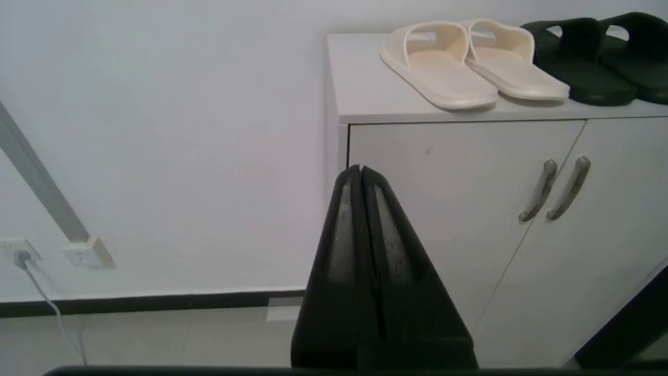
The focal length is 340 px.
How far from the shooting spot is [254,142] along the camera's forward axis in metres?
0.585

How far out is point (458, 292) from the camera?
0.483m

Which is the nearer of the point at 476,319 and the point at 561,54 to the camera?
the point at 561,54

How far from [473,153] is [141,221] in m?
0.633

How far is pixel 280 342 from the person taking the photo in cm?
81.6

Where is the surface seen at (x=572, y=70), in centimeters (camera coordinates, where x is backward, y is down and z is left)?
(-34.3, -12.7, -25.2)

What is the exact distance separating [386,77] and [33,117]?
555mm

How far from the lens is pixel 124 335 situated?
0.812m

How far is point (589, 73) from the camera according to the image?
1.113 feet

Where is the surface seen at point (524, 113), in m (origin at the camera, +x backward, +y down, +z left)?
(-0.304, -0.073, -0.177)

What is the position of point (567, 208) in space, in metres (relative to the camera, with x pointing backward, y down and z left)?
(-0.388, 0.018, -0.277)

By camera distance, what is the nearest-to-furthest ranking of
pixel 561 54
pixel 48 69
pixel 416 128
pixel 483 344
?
1. pixel 416 128
2. pixel 561 54
3. pixel 48 69
4. pixel 483 344

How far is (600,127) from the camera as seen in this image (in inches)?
12.66

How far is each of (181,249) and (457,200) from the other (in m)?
0.602

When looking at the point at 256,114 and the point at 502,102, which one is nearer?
the point at 502,102

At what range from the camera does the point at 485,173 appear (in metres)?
0.343

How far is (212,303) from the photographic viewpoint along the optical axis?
847 millimetres

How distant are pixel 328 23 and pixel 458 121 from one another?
28.1cm

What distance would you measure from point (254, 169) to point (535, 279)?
48.6cm

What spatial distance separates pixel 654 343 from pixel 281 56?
0.874 metres

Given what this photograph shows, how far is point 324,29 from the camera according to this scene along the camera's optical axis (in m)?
0.486

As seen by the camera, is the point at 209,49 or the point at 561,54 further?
the point at 209,49

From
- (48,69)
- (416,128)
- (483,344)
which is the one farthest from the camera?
(483,344)
